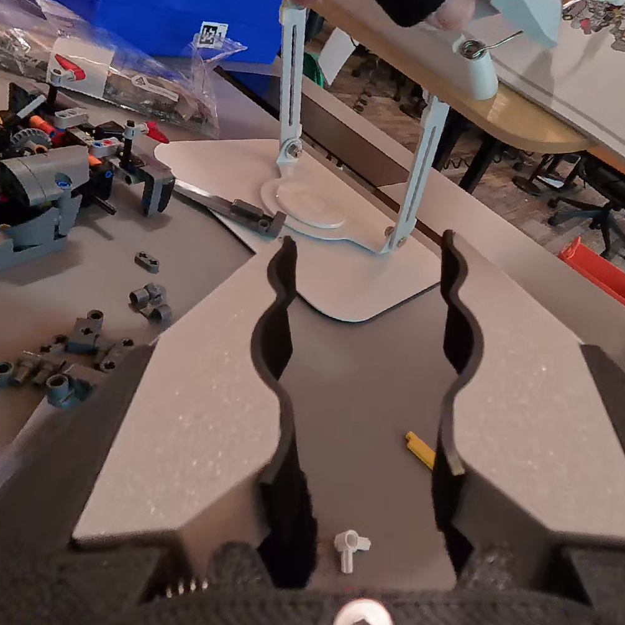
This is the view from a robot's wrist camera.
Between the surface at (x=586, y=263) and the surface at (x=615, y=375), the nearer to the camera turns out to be the surface at (x=615, y=375).
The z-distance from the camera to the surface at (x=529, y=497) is 6 cm.
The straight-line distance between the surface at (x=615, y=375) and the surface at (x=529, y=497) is 3 cm.
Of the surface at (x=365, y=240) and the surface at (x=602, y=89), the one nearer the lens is the surface at (x=602, y=89).
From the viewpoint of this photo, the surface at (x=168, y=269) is 31 cm away.
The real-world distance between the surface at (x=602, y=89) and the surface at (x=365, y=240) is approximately 21 cm.
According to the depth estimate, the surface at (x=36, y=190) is 26 cm from the camera.
